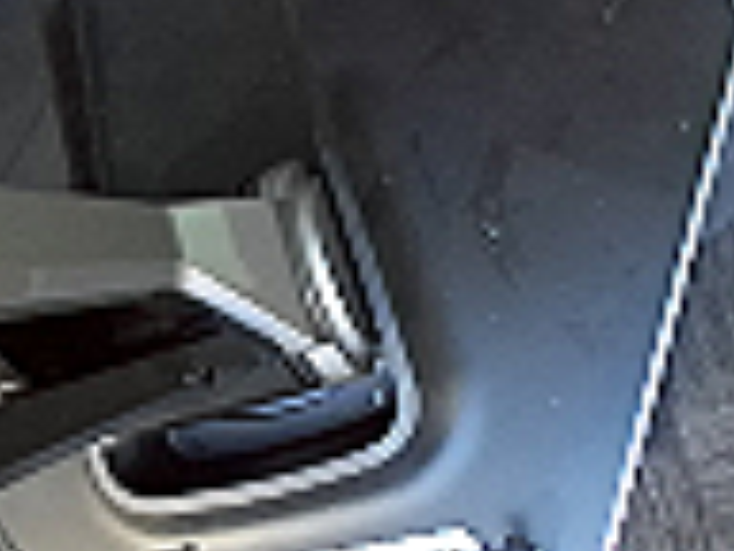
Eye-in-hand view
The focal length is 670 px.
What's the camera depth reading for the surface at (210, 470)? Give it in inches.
17.2

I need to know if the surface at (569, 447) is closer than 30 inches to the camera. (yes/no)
yes

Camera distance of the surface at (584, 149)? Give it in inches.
15.0

